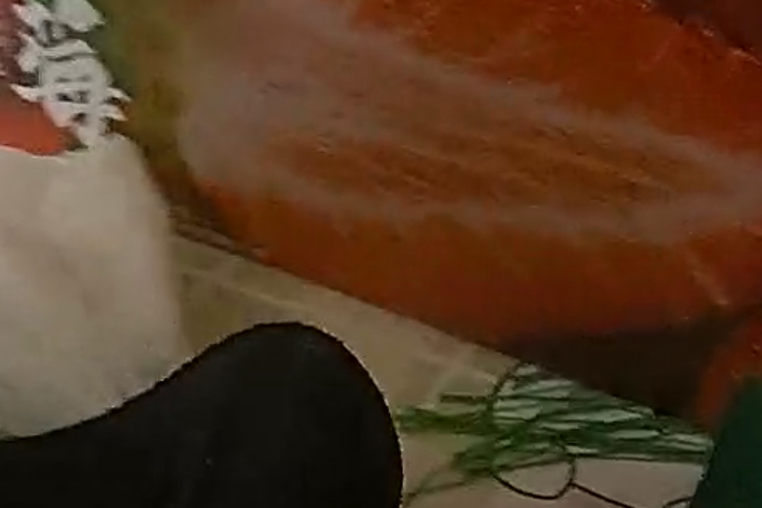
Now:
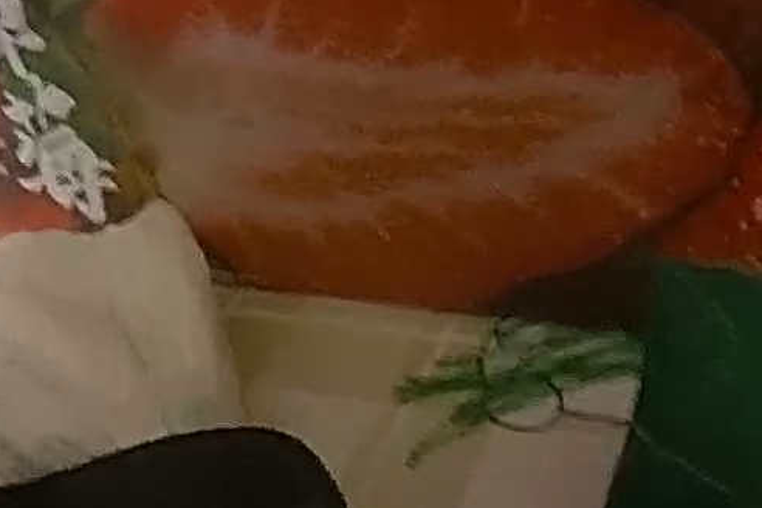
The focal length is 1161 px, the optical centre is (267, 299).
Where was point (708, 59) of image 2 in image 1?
out of view
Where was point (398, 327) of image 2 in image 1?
[404, 342]
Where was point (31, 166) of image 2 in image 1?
[32, 74]
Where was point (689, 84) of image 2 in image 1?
out of view
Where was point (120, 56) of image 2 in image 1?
out of view
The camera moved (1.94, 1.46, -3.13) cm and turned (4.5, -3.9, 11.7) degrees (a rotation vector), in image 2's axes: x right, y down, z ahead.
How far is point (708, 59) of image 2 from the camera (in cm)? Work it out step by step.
In image 1: out of view, so can't triangulate
Depth by eye ≈ 19.1 cm
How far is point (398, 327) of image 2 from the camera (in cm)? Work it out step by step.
In image 1: (404, 342)
Lens distortion: small
With the camera's turn undone = (404, 342) rotated by (-4.5, 3.9, -11.7) degrees = (501, 397)
Shift in x = 501 - 398 = 103 px
Pixels from centre = 501 - 267 = 234 px
Depth = (focal length × move right - pixels from centre × move ahead) / shift = (1161 × 1.94 - 234 × (-3.13)) / 103 = (2252.34 - (-732.42)) / 103 = 2984.76 / 103 = 29.0 cm
